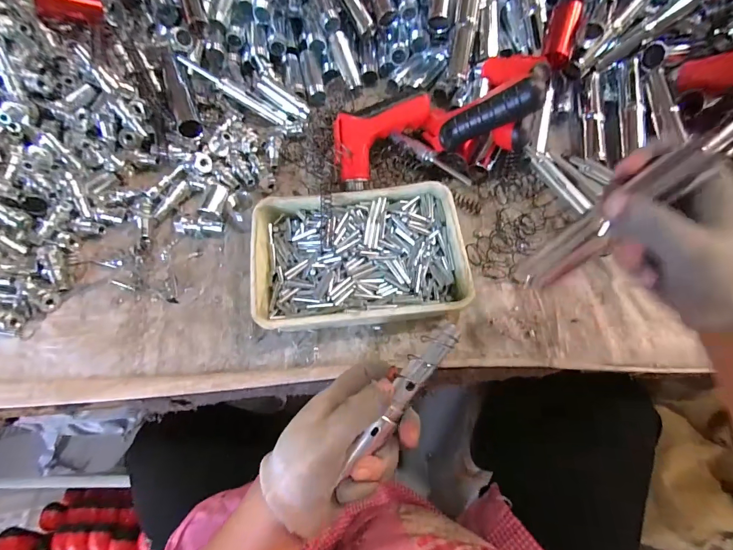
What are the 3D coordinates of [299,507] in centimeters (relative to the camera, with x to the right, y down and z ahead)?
(-4.3, 14.8, 23.5)

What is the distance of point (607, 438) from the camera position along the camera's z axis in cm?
46.8

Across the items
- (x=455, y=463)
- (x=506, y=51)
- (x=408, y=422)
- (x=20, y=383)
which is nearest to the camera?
(x=408, y=422)

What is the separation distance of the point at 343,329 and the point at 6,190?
374 mm

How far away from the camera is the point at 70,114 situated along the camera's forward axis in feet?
1.335

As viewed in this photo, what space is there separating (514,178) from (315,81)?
27.8 centimetres

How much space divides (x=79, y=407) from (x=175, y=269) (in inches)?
5.86

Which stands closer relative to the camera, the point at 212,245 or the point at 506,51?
the point at 212,245

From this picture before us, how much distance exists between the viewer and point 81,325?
36.3 centimetres

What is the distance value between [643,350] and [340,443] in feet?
0.972

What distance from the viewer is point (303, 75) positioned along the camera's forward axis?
48.0 centimetres

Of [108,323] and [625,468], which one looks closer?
[108,323]

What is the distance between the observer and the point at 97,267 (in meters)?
0.388

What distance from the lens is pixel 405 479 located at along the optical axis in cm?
84.0

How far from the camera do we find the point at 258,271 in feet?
1.113

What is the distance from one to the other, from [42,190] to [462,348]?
17.89 inches

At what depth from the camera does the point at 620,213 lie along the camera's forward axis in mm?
220

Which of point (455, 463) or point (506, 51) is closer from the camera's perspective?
point (506, 51)

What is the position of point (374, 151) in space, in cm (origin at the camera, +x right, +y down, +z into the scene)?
(0.9, -14.7, 43.7)

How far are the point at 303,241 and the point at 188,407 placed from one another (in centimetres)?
18.7

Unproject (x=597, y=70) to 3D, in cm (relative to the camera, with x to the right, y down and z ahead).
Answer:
(28.5, -25.2, 45.2)

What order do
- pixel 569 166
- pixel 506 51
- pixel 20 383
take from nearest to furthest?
pixel 20 383
pixel 569 166
pixel 506 51

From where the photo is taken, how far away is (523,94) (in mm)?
347
